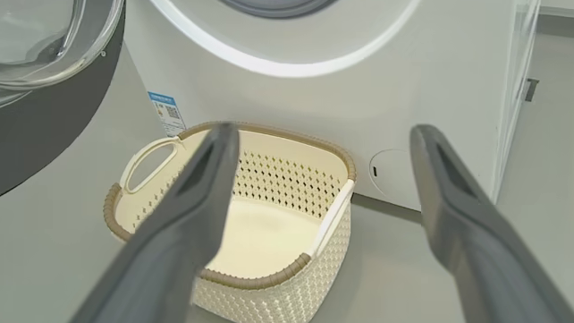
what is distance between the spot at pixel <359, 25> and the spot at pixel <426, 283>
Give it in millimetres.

311 millimetres

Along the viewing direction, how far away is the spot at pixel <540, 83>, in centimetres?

78.3 centimetres

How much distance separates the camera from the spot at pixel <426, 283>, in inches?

21.3 inches

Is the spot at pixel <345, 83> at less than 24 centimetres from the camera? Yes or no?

no

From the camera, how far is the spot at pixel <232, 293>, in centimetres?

46.0 centimetres

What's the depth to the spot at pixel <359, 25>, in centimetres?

45.5 centimetres

